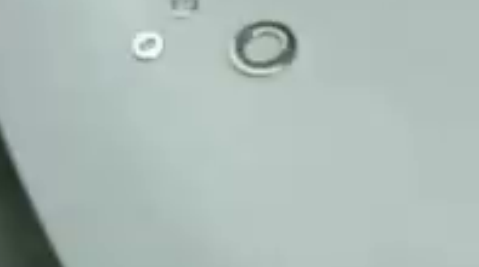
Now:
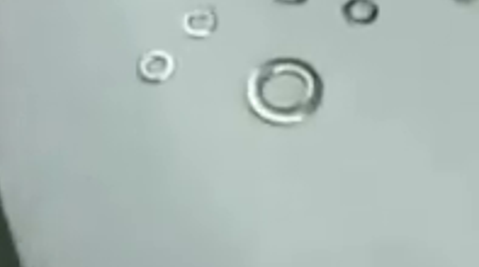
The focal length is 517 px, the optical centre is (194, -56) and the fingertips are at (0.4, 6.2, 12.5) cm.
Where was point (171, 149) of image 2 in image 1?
[166, 110]
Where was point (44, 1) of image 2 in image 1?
[42, 9]
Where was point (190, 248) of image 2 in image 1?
[192, 192]
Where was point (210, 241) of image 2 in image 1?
[209, 183]
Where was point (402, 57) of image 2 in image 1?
[363, 10]
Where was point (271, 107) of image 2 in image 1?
[251, 63]
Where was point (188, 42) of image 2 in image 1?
[173, 22]
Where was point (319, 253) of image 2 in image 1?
[308, 182]
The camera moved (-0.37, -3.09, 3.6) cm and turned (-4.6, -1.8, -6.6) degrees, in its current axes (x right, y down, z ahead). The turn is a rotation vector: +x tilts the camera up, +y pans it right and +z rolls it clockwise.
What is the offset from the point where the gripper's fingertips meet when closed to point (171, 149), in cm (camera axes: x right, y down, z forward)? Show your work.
In image 1: (166, 110)
Lens distortion: large, but it mostly cancels out here
Corrected for the turn = (166, 110) rotated by (4.6, 1.8, 6.6) degrees = (167, 62)
Shift in y = 62 − 149 = -87 px
Pixels from centre = 62 − (-56) = 118 px
Depth = (focal length × move down − pixels from centre × move ahead) ÷ shift = (517 × (-3.09) − 118 × 3.6) ÷ (-87) = (-1597.53 − 424.8) ÷ (-87) = -2022.33 ÷ (-87) = 23.2 cm
Right of the camera ≈ -1.1 cm
Down from the camera ≈ 9.8 cm
Offset = (right, down, depth) − fingertips = (-1.1, 9.8, 23.2) − (0.4, 6.2, 12.5) = (-1.5, 3.6, 10.7) cm
Between the fingers? no
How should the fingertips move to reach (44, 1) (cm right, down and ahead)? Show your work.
In image 1: (42, 9)
Lens distortion: small
Corrected for the turn = (42, 9) rotated by (4.6, 1.8, 6.6) degrees = (56, -50)
Shift in y = -50 − 1 = -51 px
Pixels from centre = -50 − (-56) = 6 px
Depth = (focal length × move down − pixels from centre × move ahead) ÷ shift = (517 × (-3.09) − 6 × 3.6) ÷ (-51) = (-1597.53 − 21.6) ÷ (-51) = -1619.13 ÷ (-51) = 31.7 cm
Right of the camera ≈ -9.5 cm
Down from the camera ≈ 3.6 cm
Offset = (right, down, depth) − fingertips = (-9.5, 3.6, 31.7) − (0.4, 6.2, 12.5) = (-9.9, -2.6, 19.2) cm
Between the fingers? no
